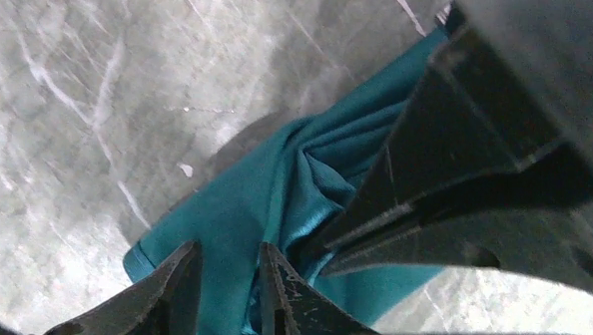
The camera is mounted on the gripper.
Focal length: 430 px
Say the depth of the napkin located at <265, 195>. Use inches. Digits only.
5.9

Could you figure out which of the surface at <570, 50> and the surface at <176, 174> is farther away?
surface at <176, 174>

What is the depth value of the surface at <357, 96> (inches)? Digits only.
6.4

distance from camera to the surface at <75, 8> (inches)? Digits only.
5.0

